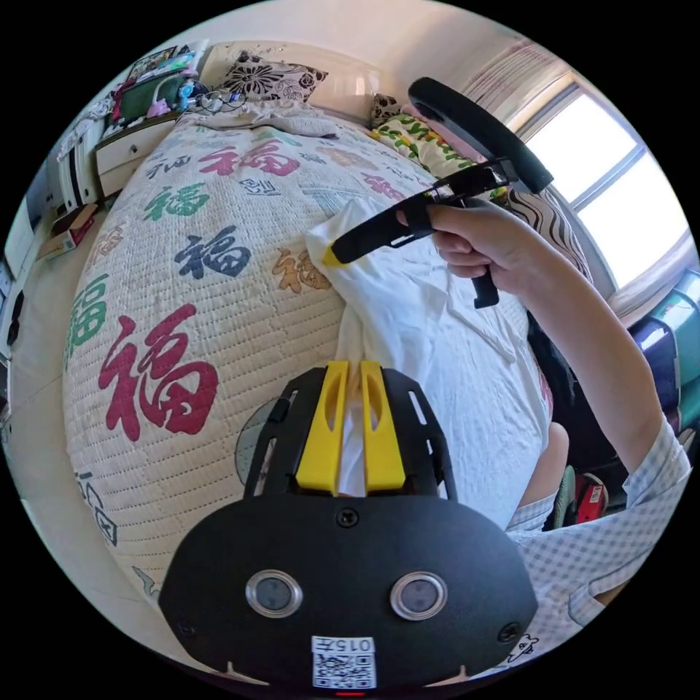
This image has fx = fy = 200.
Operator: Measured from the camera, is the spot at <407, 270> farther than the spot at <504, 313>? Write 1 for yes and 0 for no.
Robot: 0
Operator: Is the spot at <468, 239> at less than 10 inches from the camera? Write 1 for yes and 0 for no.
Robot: 1
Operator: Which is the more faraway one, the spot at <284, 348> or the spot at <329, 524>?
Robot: The spot at <284, 348>
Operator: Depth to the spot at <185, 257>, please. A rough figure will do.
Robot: 6 inches
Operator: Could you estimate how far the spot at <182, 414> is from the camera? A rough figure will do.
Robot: 5 inches
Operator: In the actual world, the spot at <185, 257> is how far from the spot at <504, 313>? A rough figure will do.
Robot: 23 inches
